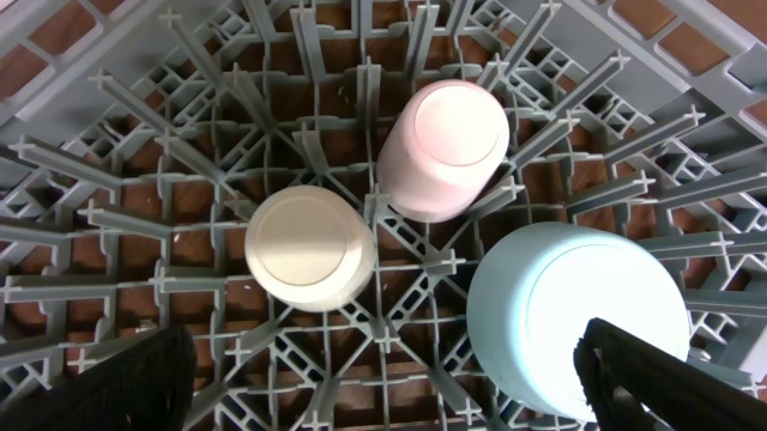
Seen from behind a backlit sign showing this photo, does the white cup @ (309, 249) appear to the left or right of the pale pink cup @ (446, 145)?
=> right
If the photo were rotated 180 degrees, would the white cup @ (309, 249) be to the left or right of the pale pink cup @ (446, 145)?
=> right
